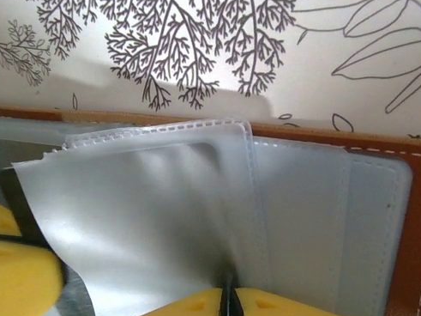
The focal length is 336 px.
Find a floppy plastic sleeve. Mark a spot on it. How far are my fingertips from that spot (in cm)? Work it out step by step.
Where the fingertips would meet: at (233, 301), depth ≈ 9.3 cm
Floppy plastic sleeve: at (149, 217), depth ≈ 8.4 cm
Forward = object depth - fingertip depth = 8.4 - 9.3 = -0.9 cm
Right of the fingertips ≈ -2.1 cm
Down from the fingertips ≈ -2.5 cm
Distance = sqrt(forward^2 + right^2 + down^2) = sqrt((-0.9)^2 + (-2.1)^2 + (-2.5)^2) = 3.4 cm
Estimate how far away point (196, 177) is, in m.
0.077
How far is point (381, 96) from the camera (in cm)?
6.4
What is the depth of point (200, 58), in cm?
7.6
